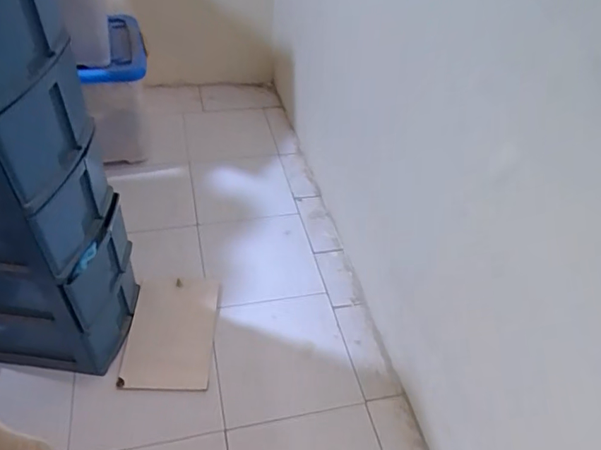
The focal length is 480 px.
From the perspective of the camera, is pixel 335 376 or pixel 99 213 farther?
pixel 335 376

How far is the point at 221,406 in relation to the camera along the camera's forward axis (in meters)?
1.295

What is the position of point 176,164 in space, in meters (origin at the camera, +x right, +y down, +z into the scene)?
(-0.525, -0.255, 2.019)

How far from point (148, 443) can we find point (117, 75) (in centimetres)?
130.0

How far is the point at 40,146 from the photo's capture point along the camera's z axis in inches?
35.85

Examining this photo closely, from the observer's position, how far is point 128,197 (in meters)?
1.833

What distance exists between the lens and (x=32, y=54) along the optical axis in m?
0.901

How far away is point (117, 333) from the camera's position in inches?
55.13

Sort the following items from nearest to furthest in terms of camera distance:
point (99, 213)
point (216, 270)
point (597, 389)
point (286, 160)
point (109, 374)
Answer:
point (597, 389), point (99, 213), point (109, 374), point (216, 270), point (286, 160)

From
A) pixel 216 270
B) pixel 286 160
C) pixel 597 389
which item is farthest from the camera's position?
pixel 286 160

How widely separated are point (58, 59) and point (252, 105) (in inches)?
59.52

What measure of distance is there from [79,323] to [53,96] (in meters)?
0.546

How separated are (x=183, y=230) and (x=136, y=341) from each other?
0.518 meters

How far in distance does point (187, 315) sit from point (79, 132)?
657 mm

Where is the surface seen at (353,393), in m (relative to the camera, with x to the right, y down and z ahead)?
(0.149, 0.478, 1.337)

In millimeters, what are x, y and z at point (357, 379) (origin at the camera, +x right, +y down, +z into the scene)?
(165, 447, 1369)

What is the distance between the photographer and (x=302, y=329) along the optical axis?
1.627 metres

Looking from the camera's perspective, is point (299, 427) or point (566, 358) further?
point (299, 427)

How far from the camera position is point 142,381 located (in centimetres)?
133.9

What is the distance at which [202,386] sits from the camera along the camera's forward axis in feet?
4.375

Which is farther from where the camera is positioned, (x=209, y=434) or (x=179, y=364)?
(x=179, y=364)

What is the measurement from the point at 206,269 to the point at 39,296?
2.325 ft

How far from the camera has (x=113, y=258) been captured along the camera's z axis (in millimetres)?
1274
